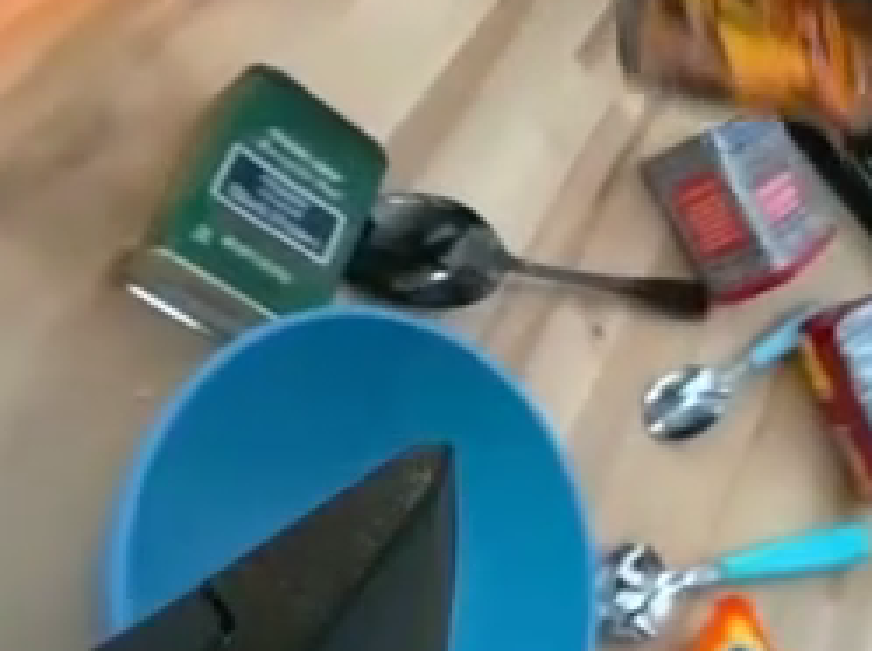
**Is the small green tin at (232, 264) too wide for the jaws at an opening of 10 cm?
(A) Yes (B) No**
(B) No

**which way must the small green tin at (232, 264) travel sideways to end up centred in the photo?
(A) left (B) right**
(B) right

